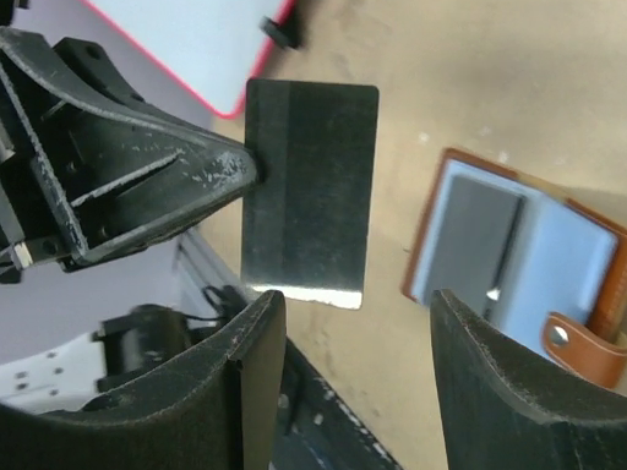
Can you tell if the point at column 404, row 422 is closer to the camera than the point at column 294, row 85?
No.
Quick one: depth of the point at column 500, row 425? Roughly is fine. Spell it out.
Seven centimetres.
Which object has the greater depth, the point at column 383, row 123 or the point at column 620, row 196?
The point at column 383, row 123.
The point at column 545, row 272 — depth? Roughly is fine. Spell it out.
Twenty-five centimetres.
